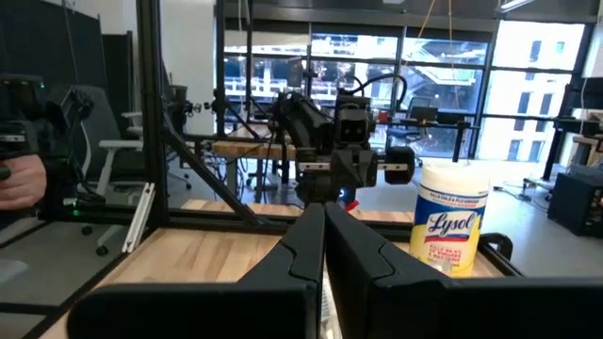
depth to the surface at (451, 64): 4.41 m
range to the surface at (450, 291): 0.03 m
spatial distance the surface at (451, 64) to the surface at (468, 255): 4.65 m
